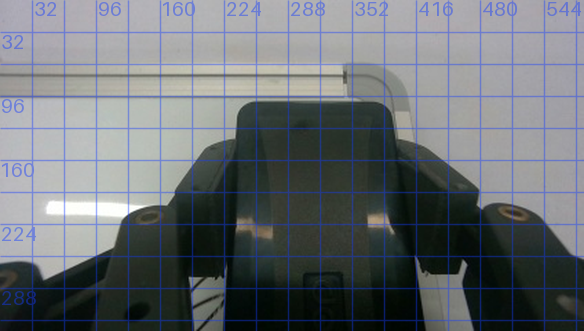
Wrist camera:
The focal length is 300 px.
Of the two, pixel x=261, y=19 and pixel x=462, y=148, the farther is pixel x=261, y=19.
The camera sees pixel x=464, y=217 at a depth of 2.8 inches.
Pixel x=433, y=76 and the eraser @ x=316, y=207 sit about 4.3 inches from each other.
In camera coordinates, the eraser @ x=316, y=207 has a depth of 3.0 inches.
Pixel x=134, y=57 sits 5.9 inches from the camera.
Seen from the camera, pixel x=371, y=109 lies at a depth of 3.6 inches.
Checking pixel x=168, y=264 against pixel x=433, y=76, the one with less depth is pixel x=168, y=264.
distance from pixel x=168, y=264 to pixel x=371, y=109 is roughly 2.8 inches
